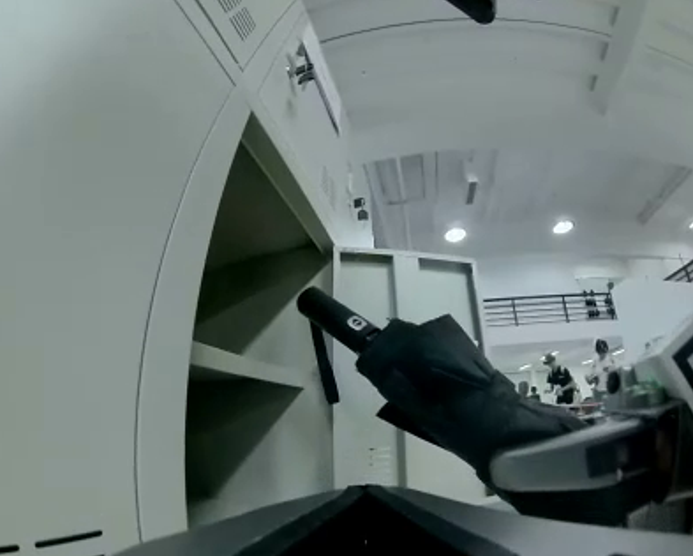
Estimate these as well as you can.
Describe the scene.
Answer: A gripper holds a folded black umbrella in front of a pale locker with its door open. The locker looks empty, with a shelf inside. Behind it is a large white room with ceiling lights, a railing and a few people in the distance.
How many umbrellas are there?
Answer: Just one
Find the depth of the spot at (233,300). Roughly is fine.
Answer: Close to 48 cm.
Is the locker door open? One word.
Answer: Yes
